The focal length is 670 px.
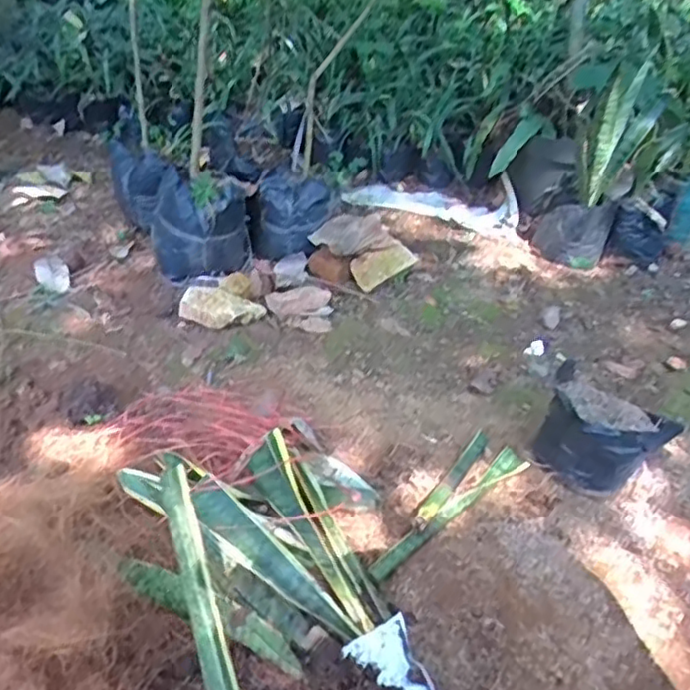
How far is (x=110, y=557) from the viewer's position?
0.758 m

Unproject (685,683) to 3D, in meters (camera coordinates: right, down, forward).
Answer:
(0.358, 0.356, 0.707)

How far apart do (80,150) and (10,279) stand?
660 mm

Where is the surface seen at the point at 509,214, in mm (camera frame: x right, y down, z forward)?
(383, -304, 1568)

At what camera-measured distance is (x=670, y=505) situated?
910 mm

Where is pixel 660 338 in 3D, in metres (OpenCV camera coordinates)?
(0.574, -0.012, 1.222)

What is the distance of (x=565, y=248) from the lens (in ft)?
4.528

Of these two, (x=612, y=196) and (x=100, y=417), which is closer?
(x=100, y=417)

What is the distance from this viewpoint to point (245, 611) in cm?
69.9

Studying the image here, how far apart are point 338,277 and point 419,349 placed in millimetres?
225

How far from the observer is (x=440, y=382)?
1098mm

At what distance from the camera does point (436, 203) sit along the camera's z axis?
5.294ft

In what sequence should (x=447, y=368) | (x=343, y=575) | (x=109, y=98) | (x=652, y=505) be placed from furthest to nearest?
1. (x=109, y=98)
2. (x=447, y=368)
3. (x=652, y=505)
4. (x=343, y=575)

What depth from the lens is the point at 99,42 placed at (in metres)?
2.015

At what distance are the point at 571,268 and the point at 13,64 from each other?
162.7cm

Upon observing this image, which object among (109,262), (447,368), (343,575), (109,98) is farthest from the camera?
(109,98)

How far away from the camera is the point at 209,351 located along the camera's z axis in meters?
1.119

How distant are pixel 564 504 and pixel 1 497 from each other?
68.6cm

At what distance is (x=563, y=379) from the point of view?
98.3 cm

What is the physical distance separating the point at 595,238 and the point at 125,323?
92.7 centimetres

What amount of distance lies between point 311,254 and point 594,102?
57.7cm

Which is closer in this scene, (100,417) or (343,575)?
(343,575)

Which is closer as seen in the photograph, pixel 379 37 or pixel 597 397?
pixel 597 397
